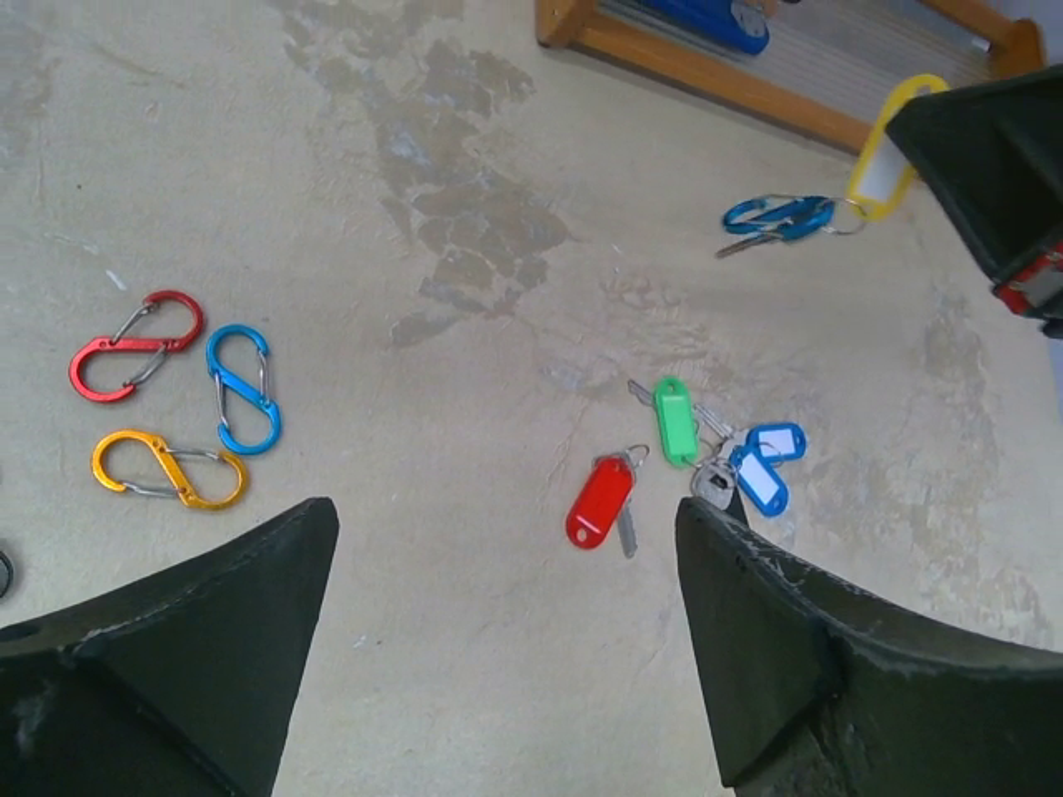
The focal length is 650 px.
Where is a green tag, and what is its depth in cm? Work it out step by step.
Pixel: (676, 424)
Edge pixels: (669, 377), (684, 465)
Apparent size = √((684 - 669)² + (465 - 377)²) = 89 px
Actual size ≈ 4.8 cm
Depth = focal length · actual size / apparent size = 650 · 4.8 / 89 = 35.1 cm
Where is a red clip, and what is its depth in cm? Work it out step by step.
Pixel: (163, 347)
Edge pixels: (80, 392), (192, 299)
Apparent size = √((192 - 80)² + (392 - 299)²) = 146 px
Actual size ≈ 5.1 cm
Depth = focal length · actual size / apparent size = 650 · 5.1 / 146 = 22.7 cm
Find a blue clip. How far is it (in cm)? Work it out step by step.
Pixel: (226, 381)
Edge pixels: (233, 324), (254, 453)
Apparent size = √((254 - 233)² + (453 - 324)²) = 131 px
Actual size ≈ 5.2 cm
Depth = focal length · actual size / apparent size = 650 · 5.2 / 131 = 25.8 cm
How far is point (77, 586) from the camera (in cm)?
21.9
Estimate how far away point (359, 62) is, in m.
0.303
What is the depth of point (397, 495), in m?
0.276
